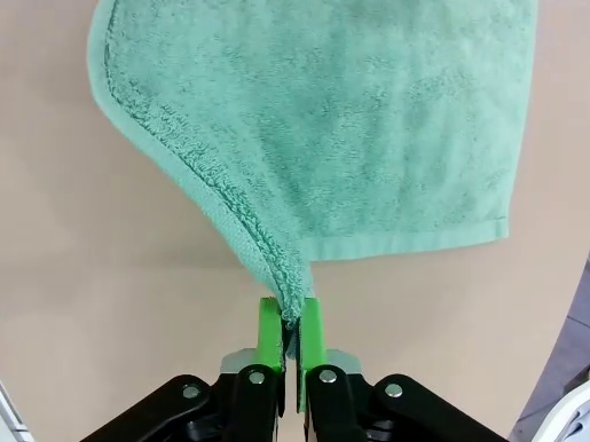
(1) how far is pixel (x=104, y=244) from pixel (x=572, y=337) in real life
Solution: It comes to 2596 mm.
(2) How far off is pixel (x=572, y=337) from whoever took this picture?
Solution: Its depth is about 2008 mm.
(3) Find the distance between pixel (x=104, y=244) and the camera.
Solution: The camera is 242 mm from pixel (x=104, y=244).
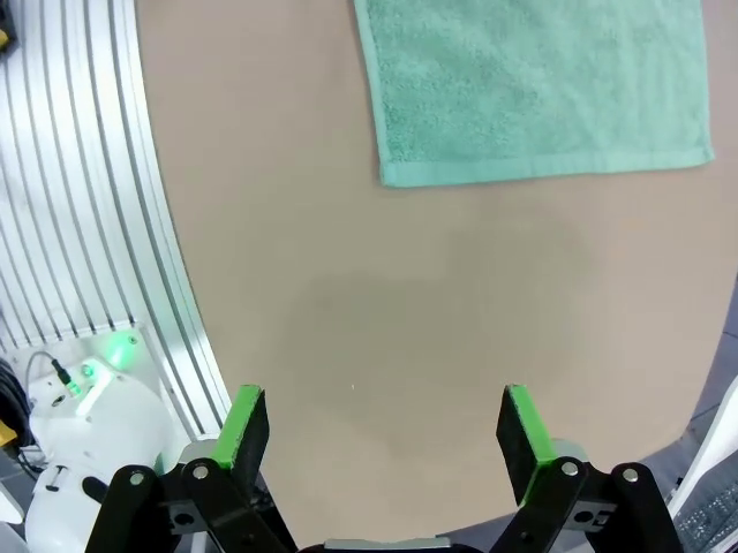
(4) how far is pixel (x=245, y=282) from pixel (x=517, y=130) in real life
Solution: It comes to 225 mm.
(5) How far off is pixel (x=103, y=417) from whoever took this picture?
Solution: Its depth is about 375 mm.
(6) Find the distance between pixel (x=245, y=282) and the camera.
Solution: The camera is 290 mm from pixel (x=245, y=282).
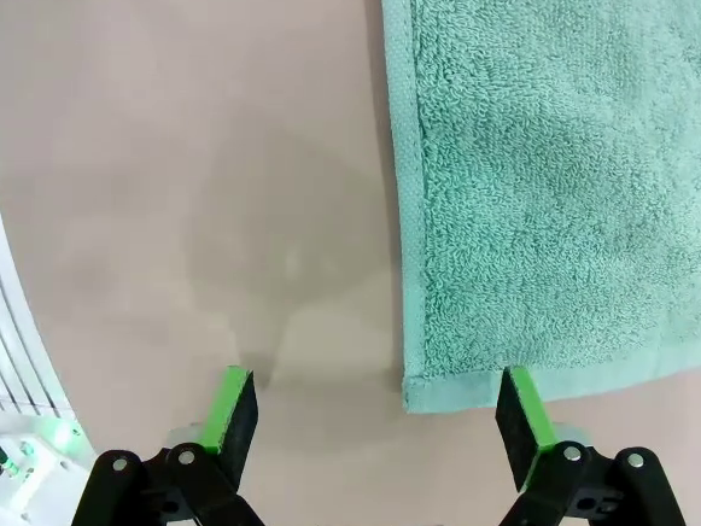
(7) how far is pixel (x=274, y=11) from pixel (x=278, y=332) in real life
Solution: It comes to 100 mm.
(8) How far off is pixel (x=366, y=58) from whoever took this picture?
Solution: Its depth is about 110 mm.
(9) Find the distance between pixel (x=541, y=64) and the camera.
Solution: The camera is 110 mm from pixel (x=541, y=64).
